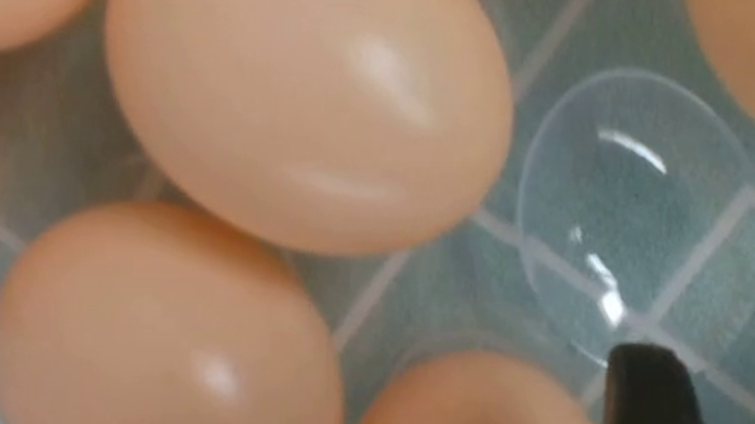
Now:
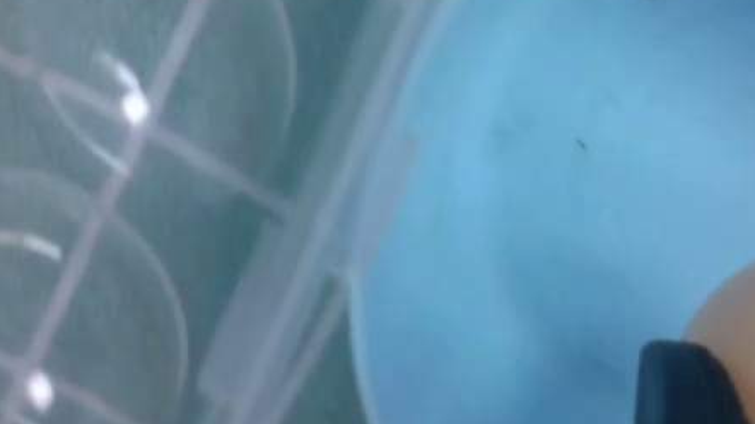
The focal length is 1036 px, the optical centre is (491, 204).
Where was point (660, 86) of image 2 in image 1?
out of view
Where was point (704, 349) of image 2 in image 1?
on the gripper
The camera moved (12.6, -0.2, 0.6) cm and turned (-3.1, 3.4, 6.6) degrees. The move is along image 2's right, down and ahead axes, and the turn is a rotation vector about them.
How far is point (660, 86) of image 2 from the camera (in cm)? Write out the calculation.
In image 1: out of view, so can't triangulate
Depth by eye: about 16.6 cm
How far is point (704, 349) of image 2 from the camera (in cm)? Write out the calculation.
In image 1: it moves with the camera, so can't triangulate
Depth by eye: about 11.5 cm
